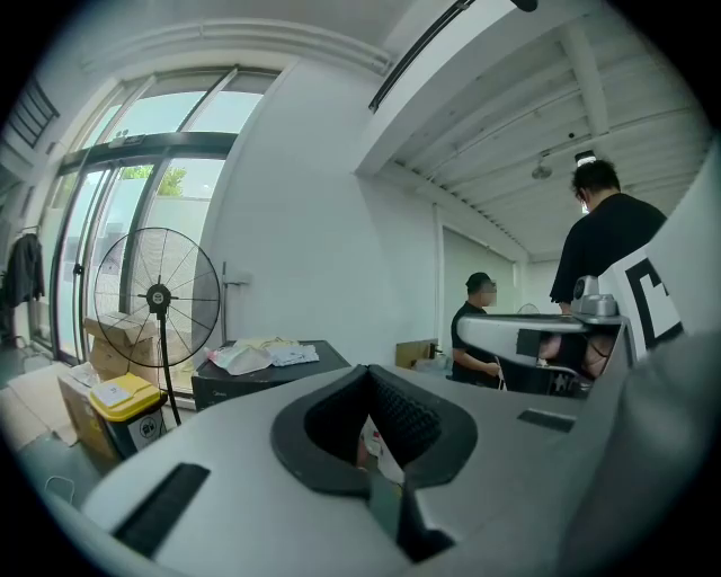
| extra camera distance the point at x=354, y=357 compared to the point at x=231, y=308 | 0.4 m |
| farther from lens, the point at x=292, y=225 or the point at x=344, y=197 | the point at x=344, y=197 |
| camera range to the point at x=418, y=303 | 1.8 m |
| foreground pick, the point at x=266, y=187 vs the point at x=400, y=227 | the point at x=266, y=187 |
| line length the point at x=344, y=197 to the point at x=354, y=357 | 1.4 m |
